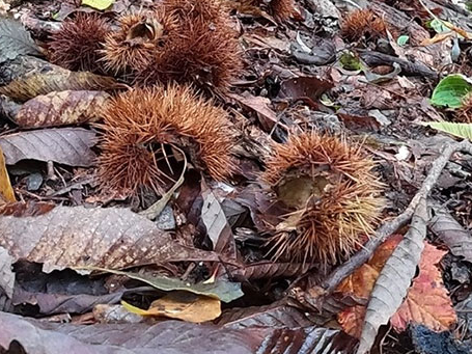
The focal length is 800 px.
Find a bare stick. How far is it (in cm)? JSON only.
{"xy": [393, 222], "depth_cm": 36.4}
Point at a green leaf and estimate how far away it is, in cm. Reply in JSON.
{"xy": [198, 288], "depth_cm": 32.8}
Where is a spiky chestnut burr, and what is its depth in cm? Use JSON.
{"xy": [161, 139], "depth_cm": 38.1}
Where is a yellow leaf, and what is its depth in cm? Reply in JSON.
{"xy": [182, 307], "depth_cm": 32.1}
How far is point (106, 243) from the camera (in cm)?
34.7
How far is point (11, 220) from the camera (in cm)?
35.2
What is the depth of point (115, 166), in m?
0.39
